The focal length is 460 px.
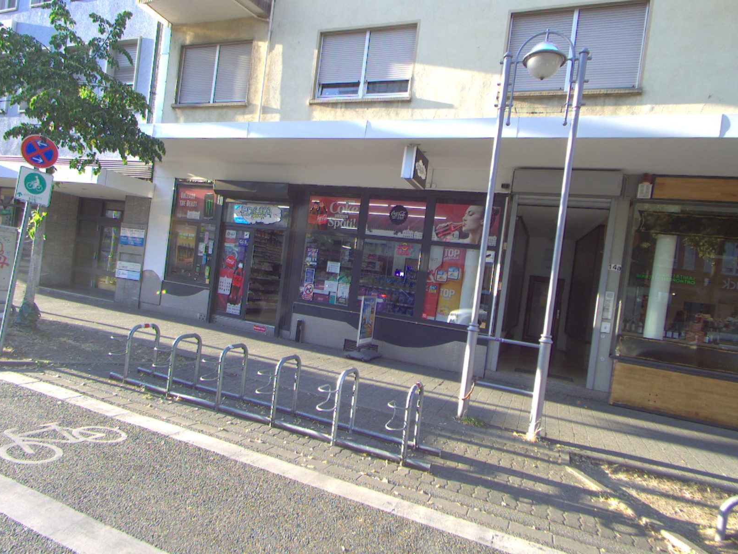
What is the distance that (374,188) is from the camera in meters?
9.28

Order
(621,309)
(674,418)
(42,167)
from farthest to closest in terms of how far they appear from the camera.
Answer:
(621,309) → (674,418) → (42,167)

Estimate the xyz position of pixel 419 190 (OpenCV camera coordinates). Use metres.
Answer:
(0.92, -1.50, 8.29)

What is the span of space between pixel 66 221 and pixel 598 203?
14.1m

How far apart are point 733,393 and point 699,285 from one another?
34.4ft

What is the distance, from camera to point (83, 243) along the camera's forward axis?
1366 centimetres

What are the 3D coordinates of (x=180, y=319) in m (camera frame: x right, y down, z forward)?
(-4.48, 0.98, 10.67)

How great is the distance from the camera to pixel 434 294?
28.8 feet

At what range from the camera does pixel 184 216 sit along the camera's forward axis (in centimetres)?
1114

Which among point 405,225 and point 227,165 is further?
point 227,165

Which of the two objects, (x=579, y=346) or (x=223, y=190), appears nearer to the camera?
(x=223, y=190)

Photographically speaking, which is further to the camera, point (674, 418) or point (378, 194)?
point (378, 194)

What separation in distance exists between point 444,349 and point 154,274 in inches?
295

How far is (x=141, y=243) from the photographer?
452 inches

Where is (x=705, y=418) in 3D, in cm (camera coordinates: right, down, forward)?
(511, 206, 698)

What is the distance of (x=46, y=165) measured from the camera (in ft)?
19.6

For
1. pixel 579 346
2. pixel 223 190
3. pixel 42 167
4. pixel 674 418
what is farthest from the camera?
pixel 579 346

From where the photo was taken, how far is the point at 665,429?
643 cm

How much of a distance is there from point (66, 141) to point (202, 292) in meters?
5.04

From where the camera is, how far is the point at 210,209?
1083 centimetres

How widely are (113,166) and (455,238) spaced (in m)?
9.35

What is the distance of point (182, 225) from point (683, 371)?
1056 cm

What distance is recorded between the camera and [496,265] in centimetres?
823
